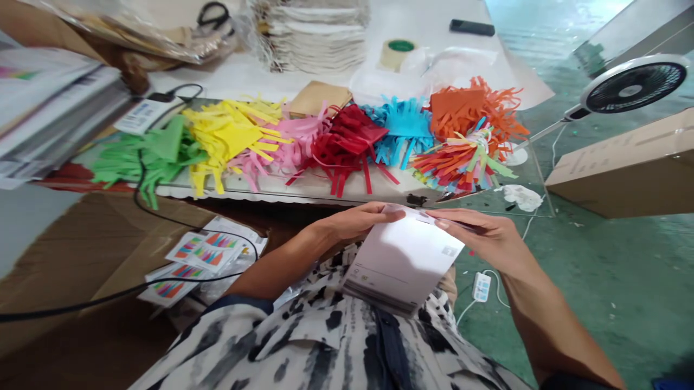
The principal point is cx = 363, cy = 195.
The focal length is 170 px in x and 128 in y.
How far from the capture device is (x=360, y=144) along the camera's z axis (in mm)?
342

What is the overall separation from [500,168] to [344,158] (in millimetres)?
323

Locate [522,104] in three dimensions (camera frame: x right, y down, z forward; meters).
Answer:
(0.422, -0.322, 0.453)

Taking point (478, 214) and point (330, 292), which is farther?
point (330, 292)

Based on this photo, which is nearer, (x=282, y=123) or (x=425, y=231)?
(x=425, y=231)

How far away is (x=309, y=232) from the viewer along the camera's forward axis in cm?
27.8

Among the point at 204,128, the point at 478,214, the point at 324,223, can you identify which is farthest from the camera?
the point at 204,128

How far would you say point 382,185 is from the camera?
0.37 metres

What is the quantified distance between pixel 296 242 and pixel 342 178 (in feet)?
0.59

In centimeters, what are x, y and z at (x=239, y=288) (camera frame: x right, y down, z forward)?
(-19.4, 18.9, 26.4)

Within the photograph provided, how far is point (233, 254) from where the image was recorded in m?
0.76

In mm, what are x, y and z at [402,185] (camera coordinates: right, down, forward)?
(83, -30, 370)

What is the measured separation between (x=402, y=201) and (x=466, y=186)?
0.416ft

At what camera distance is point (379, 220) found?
0.26 m

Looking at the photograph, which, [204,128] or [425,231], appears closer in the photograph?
[425,231]

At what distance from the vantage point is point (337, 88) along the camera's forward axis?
46.6 centimetres

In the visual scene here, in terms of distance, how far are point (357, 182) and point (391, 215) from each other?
0.14m

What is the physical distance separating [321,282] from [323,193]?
310 mm

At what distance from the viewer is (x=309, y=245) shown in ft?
0.90

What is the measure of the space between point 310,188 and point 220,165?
0.20m

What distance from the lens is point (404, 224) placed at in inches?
11.34

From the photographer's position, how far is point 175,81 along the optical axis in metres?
0.42

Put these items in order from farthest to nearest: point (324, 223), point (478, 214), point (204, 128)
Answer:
point (204, 128) → point (324, 223) → point (478, 214)
